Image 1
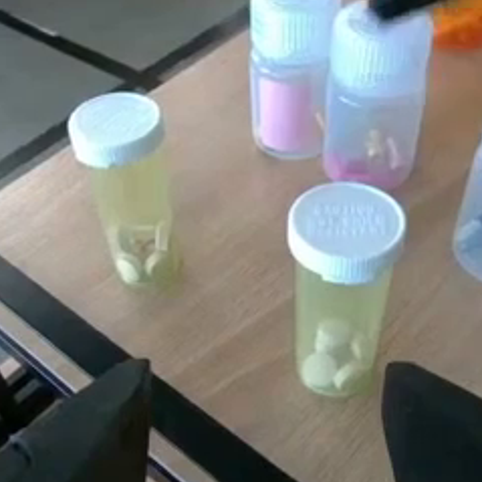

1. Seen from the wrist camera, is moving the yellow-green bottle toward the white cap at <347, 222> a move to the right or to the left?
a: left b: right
b: right
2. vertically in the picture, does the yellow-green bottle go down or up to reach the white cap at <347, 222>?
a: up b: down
b: down
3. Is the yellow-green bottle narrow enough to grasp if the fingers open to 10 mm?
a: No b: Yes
a: No
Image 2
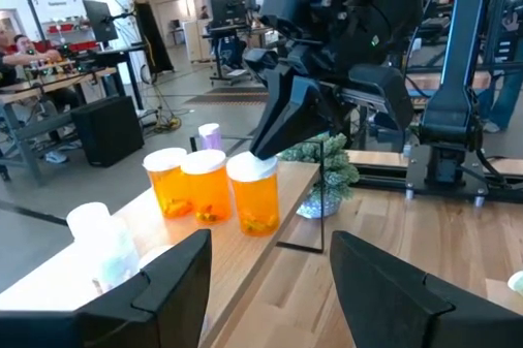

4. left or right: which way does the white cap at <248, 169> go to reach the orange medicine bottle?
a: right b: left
b: left
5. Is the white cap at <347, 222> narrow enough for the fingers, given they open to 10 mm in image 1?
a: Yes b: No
b: No
